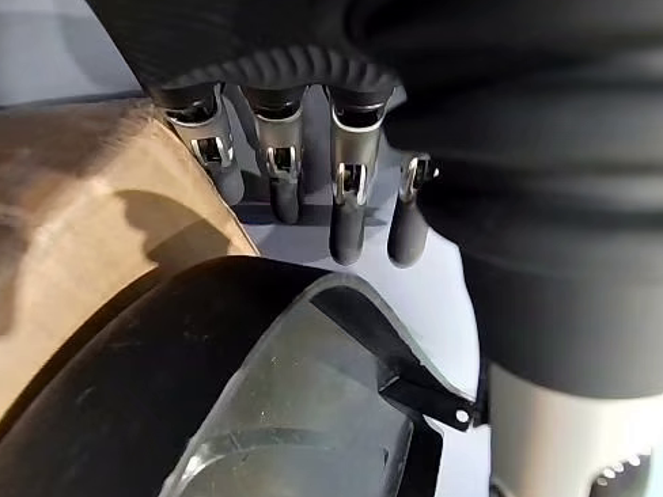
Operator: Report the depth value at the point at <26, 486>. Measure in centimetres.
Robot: It's 8.3 cm away.
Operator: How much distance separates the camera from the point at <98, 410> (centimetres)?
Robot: 9.2 cm.
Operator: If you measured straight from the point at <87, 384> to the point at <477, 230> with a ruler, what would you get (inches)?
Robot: The distance is about 3.7 in.
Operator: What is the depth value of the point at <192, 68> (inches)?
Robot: The camera is 3.5 in from the point at <192, 68>.
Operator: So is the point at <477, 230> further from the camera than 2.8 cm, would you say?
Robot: Yes
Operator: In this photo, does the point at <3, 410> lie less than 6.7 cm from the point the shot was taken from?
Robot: No
